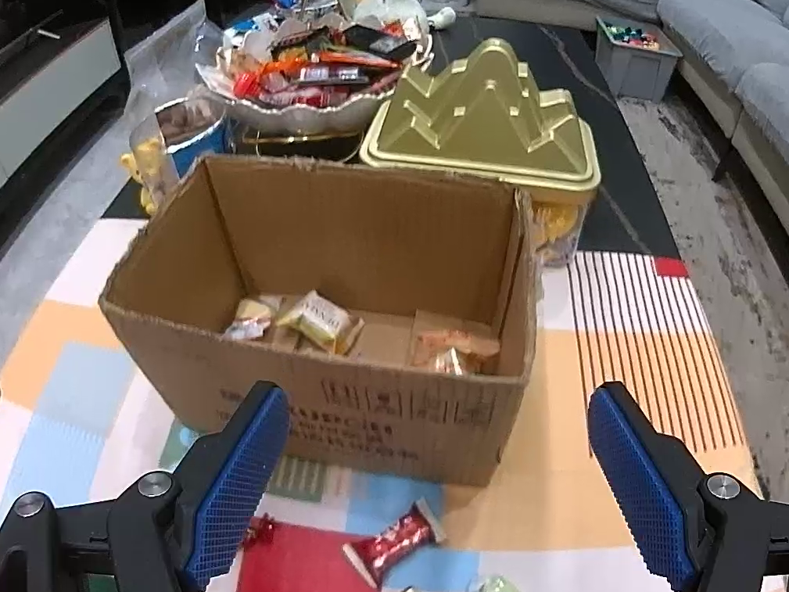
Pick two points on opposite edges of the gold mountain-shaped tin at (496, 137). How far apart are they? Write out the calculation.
Physical size ≈ 19.2 cm
Endpoints: (398, 81), (596, 194)
Size in the image = √((596 − 398)² + (194 − 81)²) = 228 px
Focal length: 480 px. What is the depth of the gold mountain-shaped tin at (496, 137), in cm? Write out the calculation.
Distance = focal length × physical size / size in the image = 480 × 19.2 / 228 = 40.4 cm
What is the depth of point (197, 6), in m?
0.557
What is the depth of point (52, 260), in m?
0.985
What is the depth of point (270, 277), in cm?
39.1
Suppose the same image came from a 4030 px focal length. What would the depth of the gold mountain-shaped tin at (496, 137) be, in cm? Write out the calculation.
Distance = focal length × physical size / size in the image = 4030 × 19.2 / 228 = 339.4 cm
